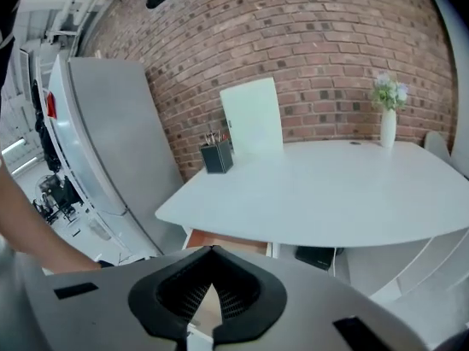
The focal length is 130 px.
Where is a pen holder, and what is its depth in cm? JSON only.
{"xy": [216, 155], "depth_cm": 46.2}
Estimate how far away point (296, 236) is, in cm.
19.2
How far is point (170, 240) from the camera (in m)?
0.832
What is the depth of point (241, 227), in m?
0.249
